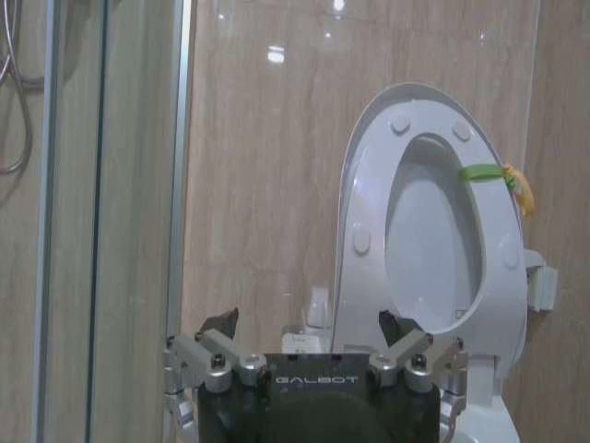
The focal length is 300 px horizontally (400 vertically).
- The spot at pixel (74,280) is less than 10in from camera, true?
- no
- depth from camera for the spot at pixel (268,111)
- approximately 35.4in
- Which is at less depth: the spot at pixel (358,279) or the spot at pixel (562,401)?
- the spot at pixel (358,279)
- Is the spot at pixel (284,162) less than 60in out from the lens?
- yes
